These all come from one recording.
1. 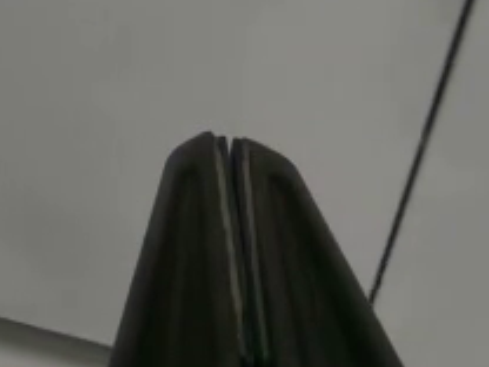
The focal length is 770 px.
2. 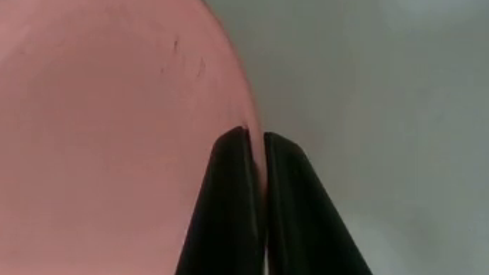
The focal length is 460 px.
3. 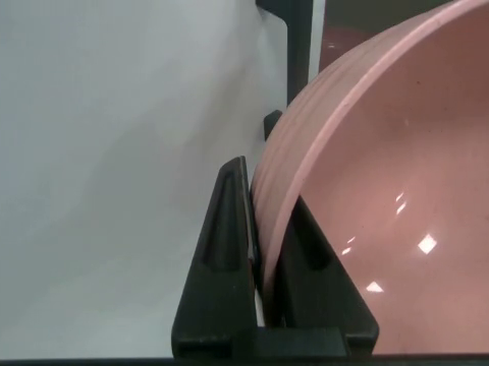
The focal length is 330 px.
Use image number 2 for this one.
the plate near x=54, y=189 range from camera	16.8 cm
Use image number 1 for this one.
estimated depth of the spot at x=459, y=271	51.9 cm
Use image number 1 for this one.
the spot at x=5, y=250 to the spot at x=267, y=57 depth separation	19.9 cm
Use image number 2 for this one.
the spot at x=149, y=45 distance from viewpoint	15.1 cm
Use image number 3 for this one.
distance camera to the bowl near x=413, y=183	16.3 cm
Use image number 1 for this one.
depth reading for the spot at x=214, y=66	42.7 cm
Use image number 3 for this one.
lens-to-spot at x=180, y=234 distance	21.3 cm
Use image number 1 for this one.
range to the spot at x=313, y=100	43.2 cm
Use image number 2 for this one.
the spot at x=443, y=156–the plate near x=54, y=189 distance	13.7 cm
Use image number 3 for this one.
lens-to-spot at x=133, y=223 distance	17.5 cm
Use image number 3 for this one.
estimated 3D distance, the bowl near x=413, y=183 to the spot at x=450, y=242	3.3 cm
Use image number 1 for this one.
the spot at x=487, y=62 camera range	39.2 cm
